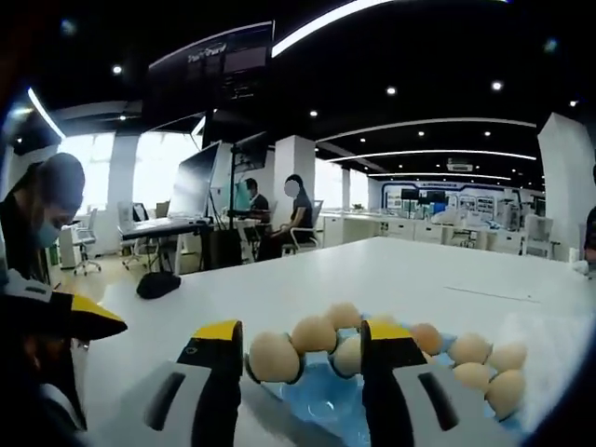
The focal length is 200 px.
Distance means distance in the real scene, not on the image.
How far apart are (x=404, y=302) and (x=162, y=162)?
4.78 metres

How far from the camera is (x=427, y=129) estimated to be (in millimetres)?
3387

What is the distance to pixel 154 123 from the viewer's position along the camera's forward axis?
52.5 cm

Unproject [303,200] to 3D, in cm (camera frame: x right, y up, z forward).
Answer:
(2.2, 35.7, 230.0)

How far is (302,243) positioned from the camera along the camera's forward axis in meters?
2.29

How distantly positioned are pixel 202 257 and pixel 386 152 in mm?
5649

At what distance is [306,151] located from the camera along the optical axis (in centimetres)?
465.1

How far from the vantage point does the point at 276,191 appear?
4.79 m

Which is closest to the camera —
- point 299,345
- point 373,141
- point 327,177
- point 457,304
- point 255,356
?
point 255,356

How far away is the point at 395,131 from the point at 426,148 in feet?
3.91

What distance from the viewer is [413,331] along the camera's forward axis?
13.6 cm

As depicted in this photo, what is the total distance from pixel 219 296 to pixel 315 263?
308 mm

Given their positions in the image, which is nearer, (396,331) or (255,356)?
(396,331)

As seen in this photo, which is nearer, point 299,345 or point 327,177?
point 299,345

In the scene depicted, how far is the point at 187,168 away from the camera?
2.143ft

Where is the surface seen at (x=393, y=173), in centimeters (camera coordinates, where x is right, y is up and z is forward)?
(288.2, 179.5, 549.9)

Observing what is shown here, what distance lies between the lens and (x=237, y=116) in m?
3.52

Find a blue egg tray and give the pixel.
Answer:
[326, 402]
